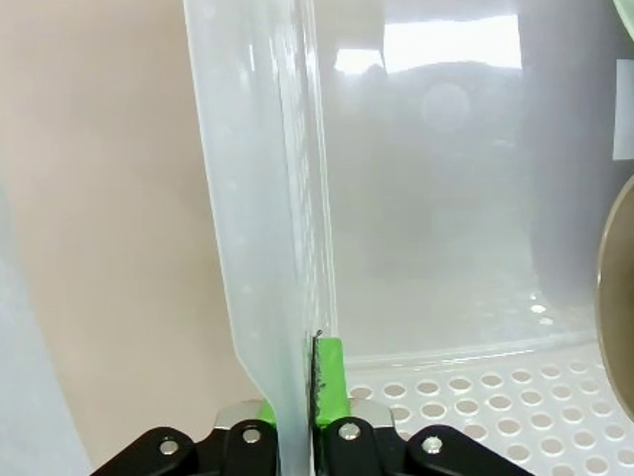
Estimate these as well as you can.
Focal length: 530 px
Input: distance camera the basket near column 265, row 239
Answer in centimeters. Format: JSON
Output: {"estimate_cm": 9.5}
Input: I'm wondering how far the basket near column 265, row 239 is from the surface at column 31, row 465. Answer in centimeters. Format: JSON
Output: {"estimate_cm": 199.7}
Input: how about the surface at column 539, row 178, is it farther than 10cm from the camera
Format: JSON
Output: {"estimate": true}
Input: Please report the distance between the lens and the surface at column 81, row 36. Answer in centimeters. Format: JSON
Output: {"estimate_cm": 18.9}
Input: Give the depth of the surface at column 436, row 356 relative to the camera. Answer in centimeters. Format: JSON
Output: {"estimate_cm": 22.4}
